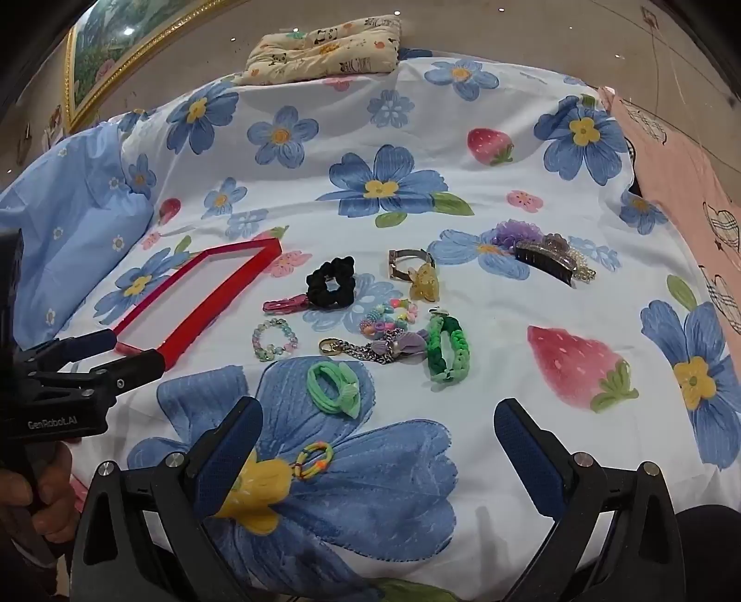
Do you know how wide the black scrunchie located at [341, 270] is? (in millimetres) It measures about 57 mm.
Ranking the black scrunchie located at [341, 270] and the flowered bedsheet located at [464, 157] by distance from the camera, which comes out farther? The flowered bedsheet is deeper.
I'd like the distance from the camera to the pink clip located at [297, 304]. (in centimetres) Roughly 32.1 cm from the viewpoint.
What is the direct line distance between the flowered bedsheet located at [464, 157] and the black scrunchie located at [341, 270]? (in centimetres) I get 46.1 cm.
